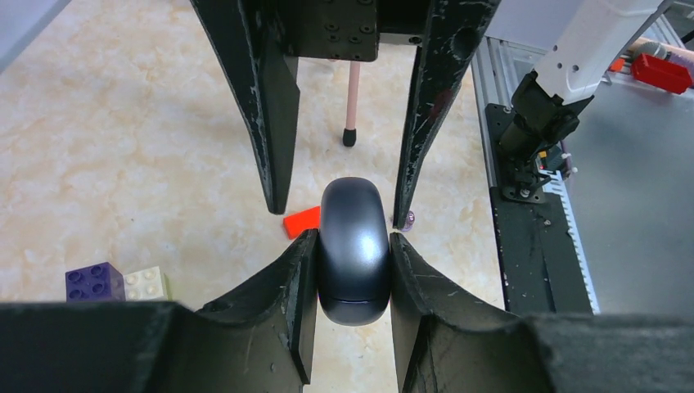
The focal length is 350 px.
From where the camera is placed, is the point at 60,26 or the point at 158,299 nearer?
the point at 158,299

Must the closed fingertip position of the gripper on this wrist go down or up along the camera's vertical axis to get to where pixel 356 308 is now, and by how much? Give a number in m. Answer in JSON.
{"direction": "down", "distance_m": 0.019}

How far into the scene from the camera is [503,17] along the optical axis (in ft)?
2.357

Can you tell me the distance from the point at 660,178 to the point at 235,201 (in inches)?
27.80

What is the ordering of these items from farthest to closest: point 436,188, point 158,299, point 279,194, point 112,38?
1. point 112,38
2. point 436,188
3. point 158,299
4. point 279,194

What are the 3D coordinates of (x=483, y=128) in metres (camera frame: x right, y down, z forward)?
(0.222, -0.115, 0.600)

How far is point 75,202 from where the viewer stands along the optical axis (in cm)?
40.6

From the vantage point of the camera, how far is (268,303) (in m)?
0.076

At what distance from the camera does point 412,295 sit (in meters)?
0.090

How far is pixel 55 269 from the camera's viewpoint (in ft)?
1.199

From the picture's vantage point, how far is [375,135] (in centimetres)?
54.6

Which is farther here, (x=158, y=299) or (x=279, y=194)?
(x=158, y=299)

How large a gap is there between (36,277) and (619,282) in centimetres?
70.4

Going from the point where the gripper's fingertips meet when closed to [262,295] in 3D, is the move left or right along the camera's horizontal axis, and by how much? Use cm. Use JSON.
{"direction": "left", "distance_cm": 2.1}

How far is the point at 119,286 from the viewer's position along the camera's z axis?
0.322m

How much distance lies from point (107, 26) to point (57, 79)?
0.133m

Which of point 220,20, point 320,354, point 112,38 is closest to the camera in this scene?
point 220,20

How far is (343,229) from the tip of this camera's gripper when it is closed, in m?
0.023

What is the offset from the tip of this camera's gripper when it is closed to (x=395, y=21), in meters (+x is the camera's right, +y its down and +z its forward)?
(0.019, -0.095, 0.004)

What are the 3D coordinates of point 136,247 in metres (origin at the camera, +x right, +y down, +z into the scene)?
(-0.242, 0.057, 0.393)

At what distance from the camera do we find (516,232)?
497 millimetres

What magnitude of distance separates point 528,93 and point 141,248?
516 millimetres

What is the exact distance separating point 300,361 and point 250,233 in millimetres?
341

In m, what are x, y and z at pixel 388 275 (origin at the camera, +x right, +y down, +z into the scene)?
(0.013, 0.028, 0.126)

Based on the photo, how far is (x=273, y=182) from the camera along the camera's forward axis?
5.90 inches

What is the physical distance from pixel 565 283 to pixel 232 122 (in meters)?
0.510

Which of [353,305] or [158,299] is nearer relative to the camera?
[353,305]
